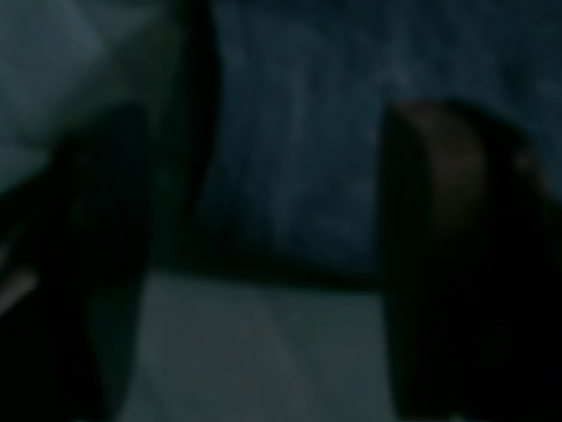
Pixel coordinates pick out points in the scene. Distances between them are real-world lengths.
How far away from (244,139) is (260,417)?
0.07 m

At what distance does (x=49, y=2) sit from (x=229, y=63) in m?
0.05

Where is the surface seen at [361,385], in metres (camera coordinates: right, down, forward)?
(0.021, 0.046, 0.192)

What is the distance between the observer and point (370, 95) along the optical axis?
208mm

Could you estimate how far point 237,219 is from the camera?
19.3cm

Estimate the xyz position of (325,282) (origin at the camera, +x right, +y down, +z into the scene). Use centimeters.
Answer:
(1.2, 1.9, 19.7)

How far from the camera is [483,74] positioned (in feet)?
0.71

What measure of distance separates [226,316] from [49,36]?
9.1 centimetres

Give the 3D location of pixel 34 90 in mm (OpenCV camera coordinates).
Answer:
(-66, -32, 199)

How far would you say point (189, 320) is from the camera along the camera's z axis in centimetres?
19.0

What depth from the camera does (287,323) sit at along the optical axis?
19.3cm

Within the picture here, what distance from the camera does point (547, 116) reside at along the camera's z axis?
0.21m

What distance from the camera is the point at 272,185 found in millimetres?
197

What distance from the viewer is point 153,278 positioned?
0.19 metres

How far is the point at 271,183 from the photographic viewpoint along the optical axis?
7.76 inches
